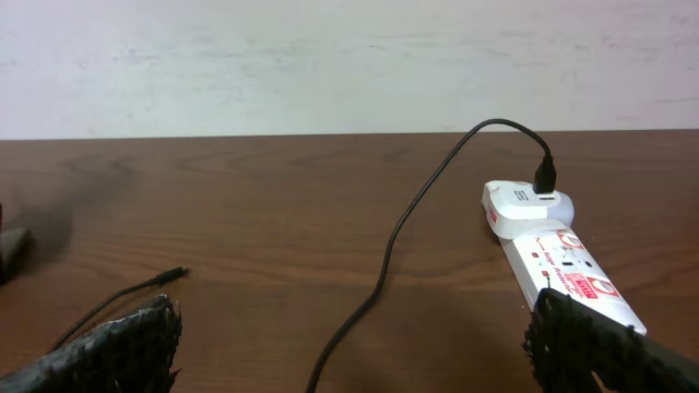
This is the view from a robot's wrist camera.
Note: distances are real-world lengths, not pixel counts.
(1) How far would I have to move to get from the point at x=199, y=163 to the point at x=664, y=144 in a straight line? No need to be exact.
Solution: 28in.
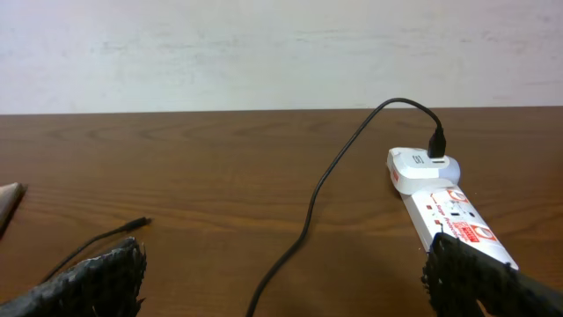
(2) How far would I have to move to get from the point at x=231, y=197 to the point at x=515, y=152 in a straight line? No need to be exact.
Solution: 17in.
